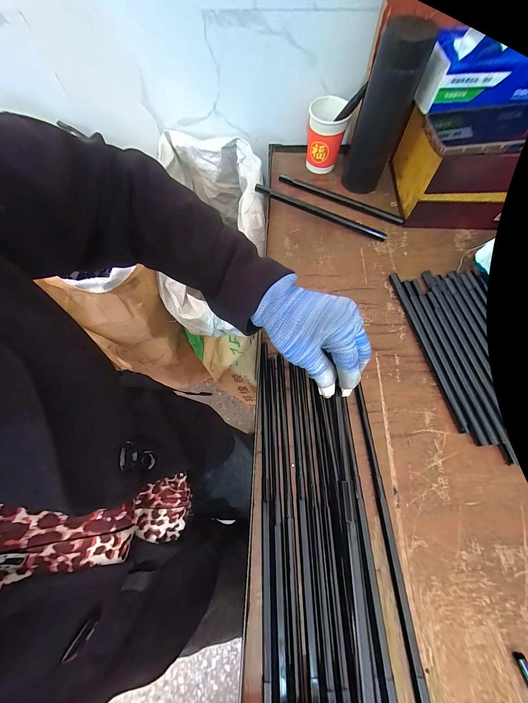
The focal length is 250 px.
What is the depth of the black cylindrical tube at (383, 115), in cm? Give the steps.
Endpoints: (416, 16), (356, 193)
Actual span ~ 28.4 cm
Apparent span = sqrt((416 - 356)**2 + (193 - 16)**2) = 187 px
Distance = focal length * actual span / apparent span = 250 * 28.4 / 187 = 38.0 cm
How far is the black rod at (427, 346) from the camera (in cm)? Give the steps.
Endpoints: (395, 273), (466, 432)
Actual span ~ 23.4 cm
Apparent span = sqrt((466 - 395)**2 + (432 - 273)**2) = 174 px
Distance = focal length * actual span / apparent span = 250 * 23.4 / 174 = 33.6 cm
